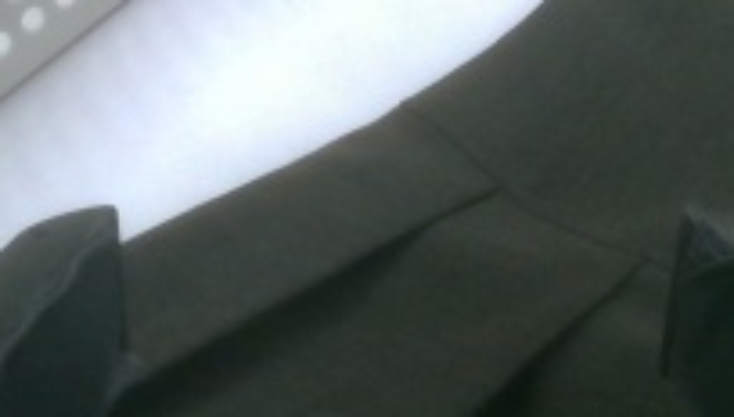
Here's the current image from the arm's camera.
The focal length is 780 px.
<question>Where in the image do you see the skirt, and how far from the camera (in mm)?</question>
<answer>638,185, 248 mm</answer>
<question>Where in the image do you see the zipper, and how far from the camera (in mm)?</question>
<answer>No zipper visible</answer>
